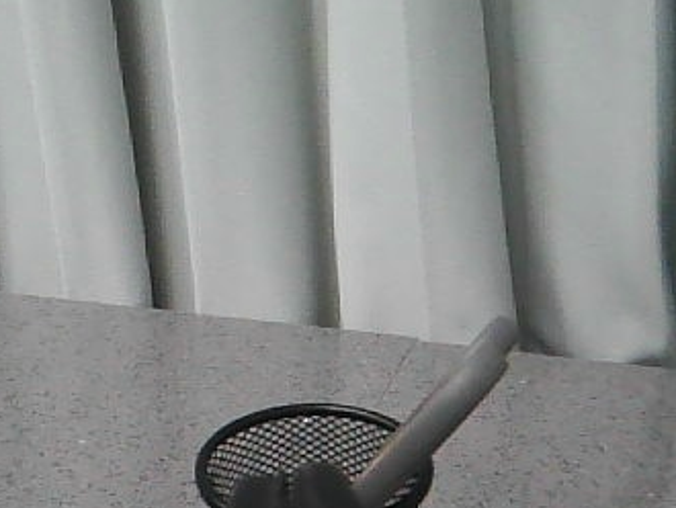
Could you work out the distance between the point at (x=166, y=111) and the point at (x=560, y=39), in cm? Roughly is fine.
Close to 29 centimeters.
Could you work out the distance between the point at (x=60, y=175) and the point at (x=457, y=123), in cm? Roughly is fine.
Close to 31 centimeters.
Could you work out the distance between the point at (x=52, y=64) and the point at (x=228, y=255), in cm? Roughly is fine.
Close to 19 centimeters.
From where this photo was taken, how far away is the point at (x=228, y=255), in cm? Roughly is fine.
It's roughly 75 centimeters from the lens.
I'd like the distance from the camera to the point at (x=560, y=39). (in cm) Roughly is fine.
67 centimeters, roughly.
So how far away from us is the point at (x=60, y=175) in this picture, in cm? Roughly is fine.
76 centimeters from the camera.
